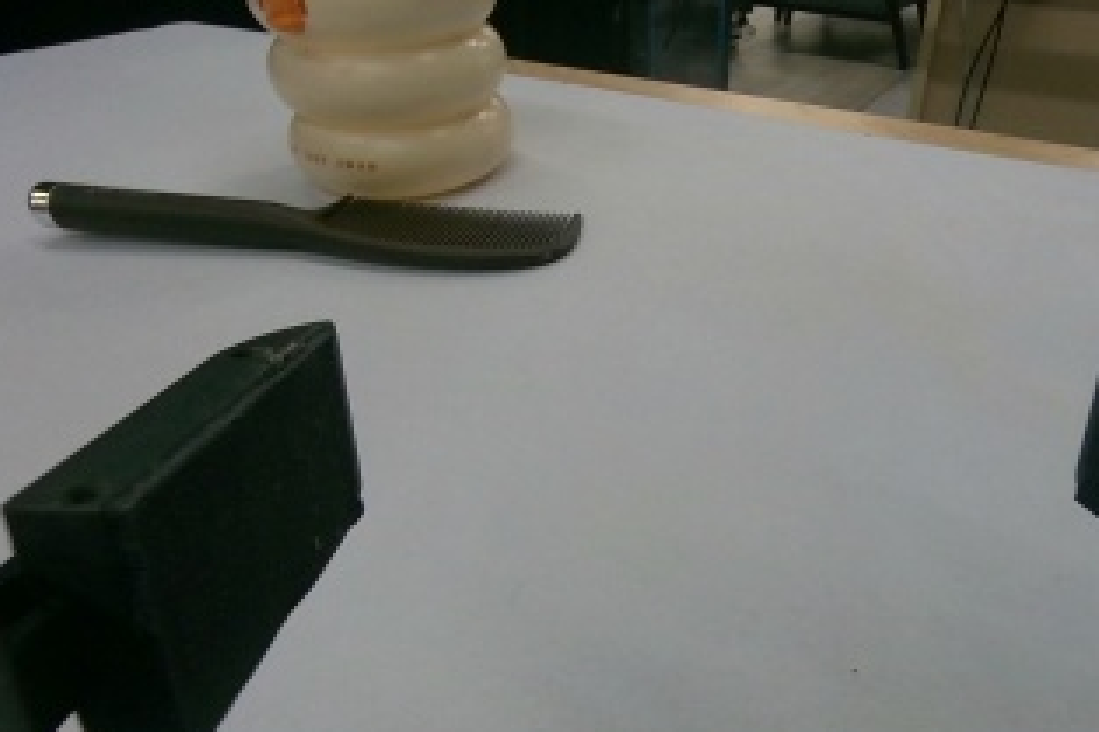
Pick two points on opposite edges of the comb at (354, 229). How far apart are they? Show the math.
Real span ≈ 22.1 cm
Opposite edges: (28, 206), (573, 246)
Apparent span = √((573 - 28)² + (246 - 206)²) = 546 px
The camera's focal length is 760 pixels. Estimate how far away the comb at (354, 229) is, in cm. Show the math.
Depth = focal length × real span / apparent span = 760 × 22.1 / 546 = 30.8 cm
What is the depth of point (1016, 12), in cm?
132.7
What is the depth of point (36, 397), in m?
0.228
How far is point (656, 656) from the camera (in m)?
0.155
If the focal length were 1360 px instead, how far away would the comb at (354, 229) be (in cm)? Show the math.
Depth = focal length × real span / apparent span = 1360 × 22.1 / 546 = 55.0 cm
